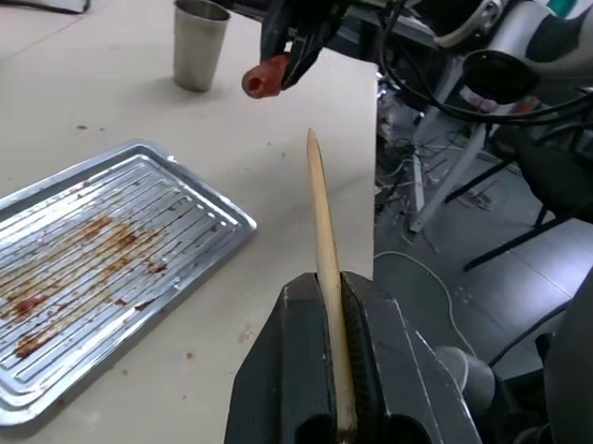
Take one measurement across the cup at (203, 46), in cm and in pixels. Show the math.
True size ≈ 5.1 cm
Opposite edges: (174, 45), (221, 47)
Size in the image = √((221 - 174)² + (47 - 45)²) = 47 px
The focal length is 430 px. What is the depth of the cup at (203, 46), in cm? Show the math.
Depth = focal length × true size / size in the image = 430 × 5.1 / 47 = 46.7 cm
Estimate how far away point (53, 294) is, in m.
0.255
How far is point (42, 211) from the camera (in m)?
0.296
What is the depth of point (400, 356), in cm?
6.7
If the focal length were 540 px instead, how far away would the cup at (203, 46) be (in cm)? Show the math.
Depth = focal length × true size / size in the image = 540 × 5.1 / 47 = 58.6 cm
